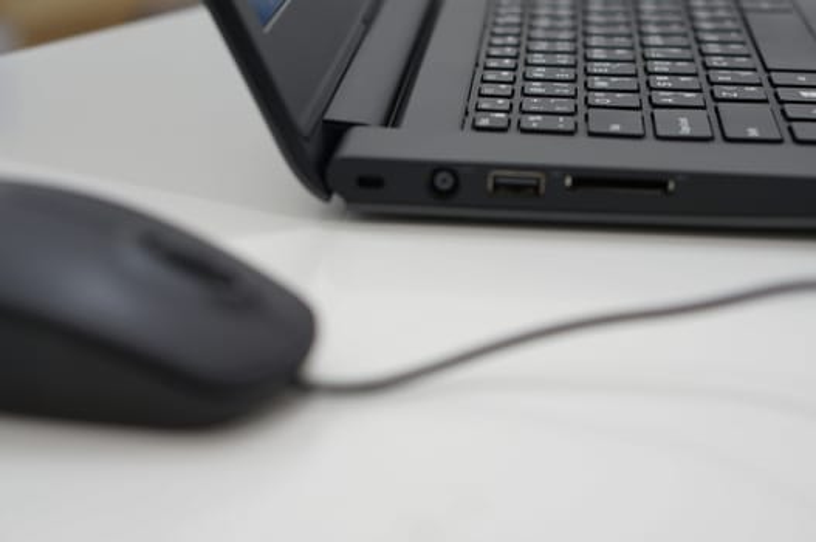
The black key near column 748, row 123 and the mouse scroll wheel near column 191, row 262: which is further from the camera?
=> the black key
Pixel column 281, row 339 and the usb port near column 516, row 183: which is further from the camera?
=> the usb port near column 516, row 183
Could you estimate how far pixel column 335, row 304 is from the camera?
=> 30.8 centimeters
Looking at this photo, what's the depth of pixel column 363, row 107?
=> 35.0 centimeters
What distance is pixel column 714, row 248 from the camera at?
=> 33.0 centimeters
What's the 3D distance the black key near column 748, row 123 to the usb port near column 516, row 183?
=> 6.0 centimeters
